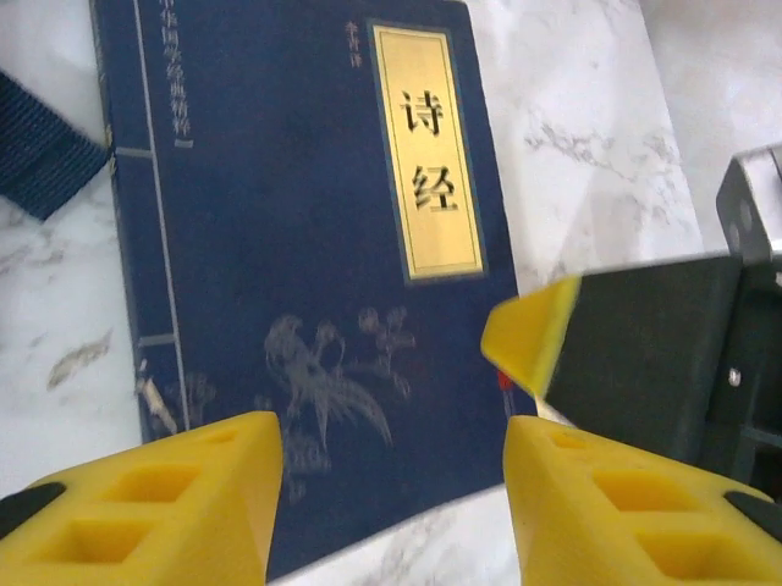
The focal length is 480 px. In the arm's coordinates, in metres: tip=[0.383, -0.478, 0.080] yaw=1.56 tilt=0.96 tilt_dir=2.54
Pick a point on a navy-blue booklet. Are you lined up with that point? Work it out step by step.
Navy-blue booklet: at (315, 244)
Where the gripper would land if it went straight down: (280, 427)
Error right in the picture ≈ 0.007 m
Error up in the picture ≈ 0.055 m
Picture right, in the arm's axes = (cos(yaw), sin(yaw)) = (cos(1.56), sin(1.56)) = (0.011, 1.000)
Picture up, in the arm's axes = (-sin(yaw), cos(yaw)) = (-1.000, 0.011)
Move = error right * picture right + error up * picture up = 0.007 * (0.011, 1.000) + 0.055 * (-1.000, 0.011) = (-0.055, 0.008) m
Target = tip + move = (0.383, -0.478) + (-0.055, 0.008) = (0.328, -0.470) m
Length of the move = sqrt((-0.055)^2 + 0.008^2) = 0.056 m
Lined up (within 0.02 m)? 0.056 >= 0.02, so no
